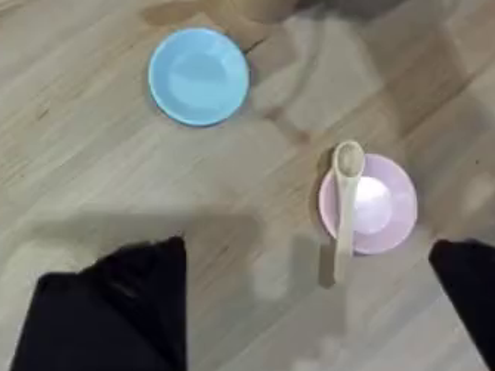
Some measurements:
> What would you say the width of the light-blue plate @ (197, 64) is? Give it in cm.
7.8
> How much distance separates the camera from the pink plate @ (387, 204)? Give it in cm.
42.8
